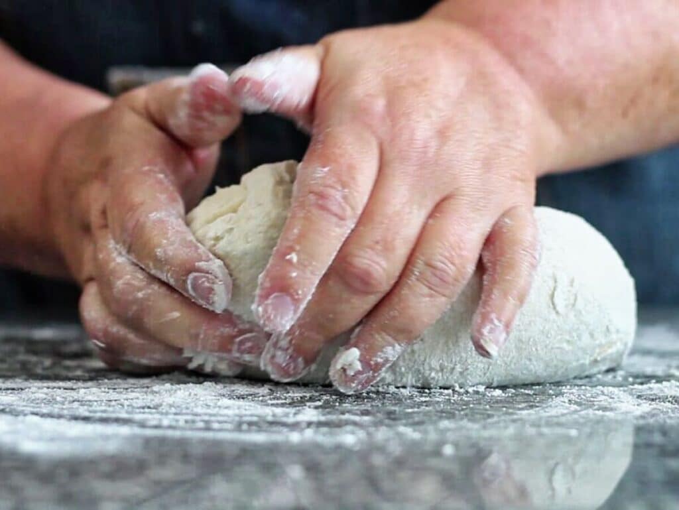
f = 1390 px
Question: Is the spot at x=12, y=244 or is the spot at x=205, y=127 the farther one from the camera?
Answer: The spot at x=12, y=244.

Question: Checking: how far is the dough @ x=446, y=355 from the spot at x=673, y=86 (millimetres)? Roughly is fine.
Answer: 213 millimeters.

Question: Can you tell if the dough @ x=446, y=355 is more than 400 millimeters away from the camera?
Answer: Yep.

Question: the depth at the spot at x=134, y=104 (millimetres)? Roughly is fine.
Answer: 760 millimeters.

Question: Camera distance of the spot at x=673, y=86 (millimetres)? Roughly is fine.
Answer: 760 millimeters.

